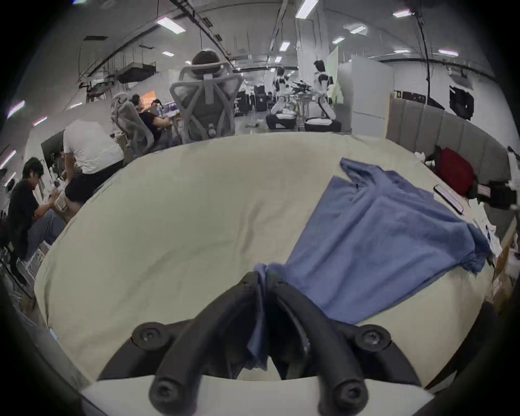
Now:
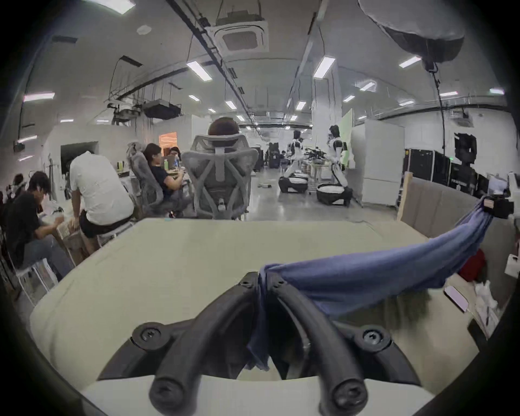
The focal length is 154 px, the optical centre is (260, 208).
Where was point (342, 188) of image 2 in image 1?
[330, 120]
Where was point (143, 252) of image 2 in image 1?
[137, 174]
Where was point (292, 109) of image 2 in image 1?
[276, 51]
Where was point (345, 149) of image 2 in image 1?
[331, 83]
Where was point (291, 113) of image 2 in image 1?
[275, 55]
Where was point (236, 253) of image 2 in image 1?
[221, 152]
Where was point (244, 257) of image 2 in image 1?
[229, 153]
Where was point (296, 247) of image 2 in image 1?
[278, 143]
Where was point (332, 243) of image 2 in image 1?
[313, 141]
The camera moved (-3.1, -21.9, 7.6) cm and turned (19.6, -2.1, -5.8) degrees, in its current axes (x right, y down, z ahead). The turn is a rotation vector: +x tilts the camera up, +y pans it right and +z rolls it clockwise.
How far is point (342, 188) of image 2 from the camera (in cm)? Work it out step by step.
In image 1: (330, 120)
Lens distortion: too large to triangulate
Depth by eye ~ 269.1 cm
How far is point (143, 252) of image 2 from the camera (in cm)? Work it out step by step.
In image 1: (137, 174)
Lens distortion: too large to triangulate
Depth by eye ~ 56.6 cm
